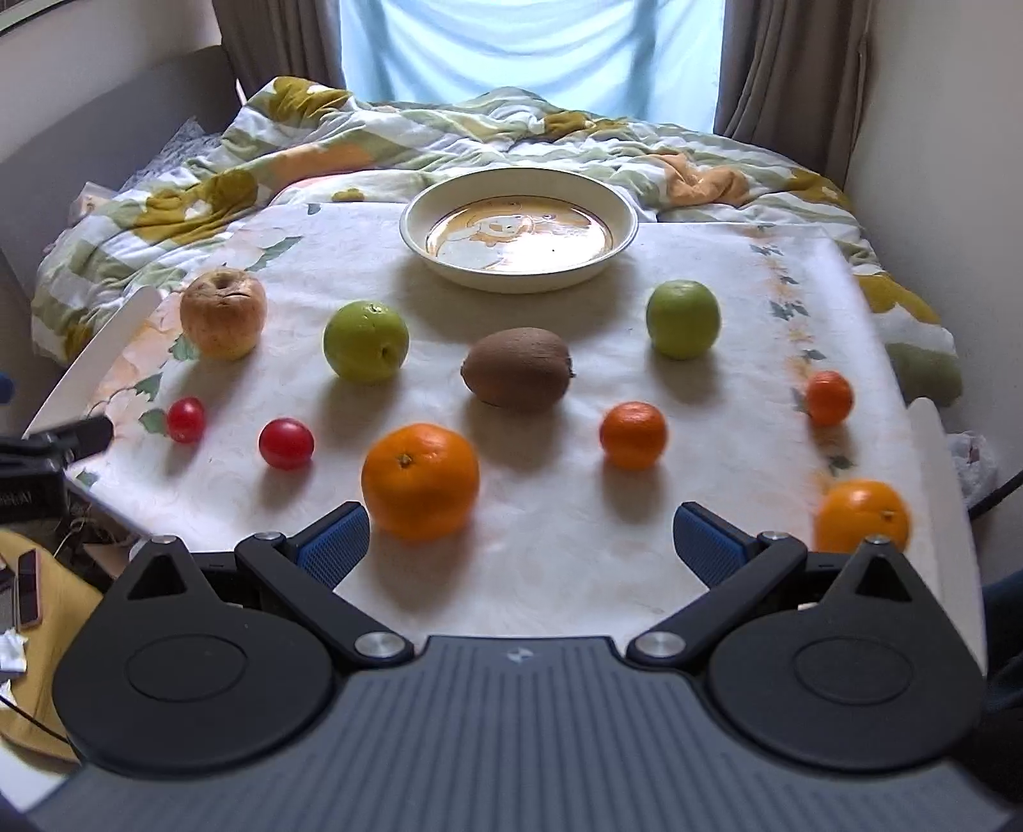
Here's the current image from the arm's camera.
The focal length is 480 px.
Measuring horizontal pixel position from the image's left edge, is the orange at (421, 475) farther from that edge than the large yellow-brown apple at (225, 301)?

Yes.

Starting above the orange at (421, 475), does the gripper need to move right in the image to reach the large yellow-brown apple at (225, 301)?

No.

